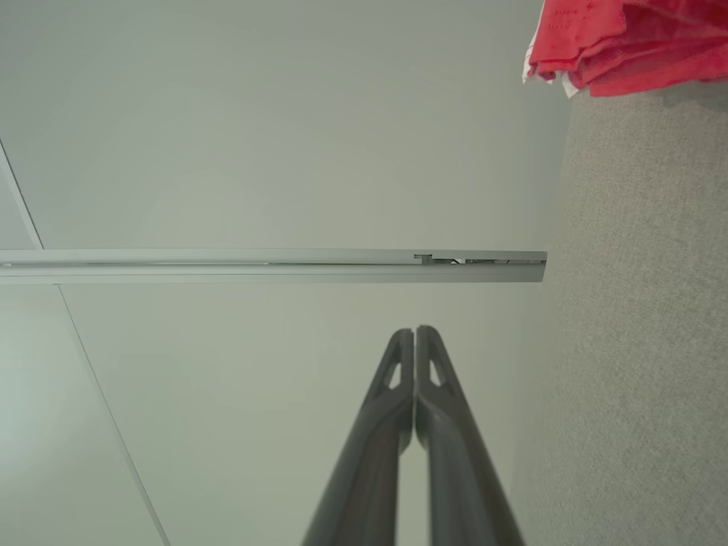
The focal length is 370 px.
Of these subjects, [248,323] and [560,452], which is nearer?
[560,452]

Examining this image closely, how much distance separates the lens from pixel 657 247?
19.6cm

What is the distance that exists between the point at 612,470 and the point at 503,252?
524mm

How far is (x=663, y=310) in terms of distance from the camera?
18.8cm

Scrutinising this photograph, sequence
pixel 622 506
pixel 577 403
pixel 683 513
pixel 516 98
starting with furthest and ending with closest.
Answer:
pixel 516 98 > pixel 577 403 > pixel 622 506 > pixel 683 513

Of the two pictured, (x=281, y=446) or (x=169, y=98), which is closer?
(x=169, y=98)

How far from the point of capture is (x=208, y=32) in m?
0.638

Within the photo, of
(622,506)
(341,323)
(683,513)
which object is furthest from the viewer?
(341,323)

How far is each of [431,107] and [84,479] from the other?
1163mm

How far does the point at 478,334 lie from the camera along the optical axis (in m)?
0.775

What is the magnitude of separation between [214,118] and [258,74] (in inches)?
4.35

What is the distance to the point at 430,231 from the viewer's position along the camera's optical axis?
28.47 inches

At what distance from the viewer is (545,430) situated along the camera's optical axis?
0.379 metres

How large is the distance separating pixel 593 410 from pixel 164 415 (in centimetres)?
96.8

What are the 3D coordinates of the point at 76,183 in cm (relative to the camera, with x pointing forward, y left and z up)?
(73.6, 51.4, 15.8)

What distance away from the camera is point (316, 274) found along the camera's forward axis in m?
0.781

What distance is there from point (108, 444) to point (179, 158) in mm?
679

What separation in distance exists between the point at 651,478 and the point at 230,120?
2.513 feet

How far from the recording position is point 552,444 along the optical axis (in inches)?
13.89

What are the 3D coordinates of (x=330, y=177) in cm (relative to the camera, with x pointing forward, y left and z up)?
(72.2, 6.1, 17.6)

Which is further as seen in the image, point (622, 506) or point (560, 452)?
point (560, 452)

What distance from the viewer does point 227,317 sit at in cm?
83.1

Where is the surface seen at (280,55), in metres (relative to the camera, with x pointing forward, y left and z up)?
(0.671, 0.136, 0.362)
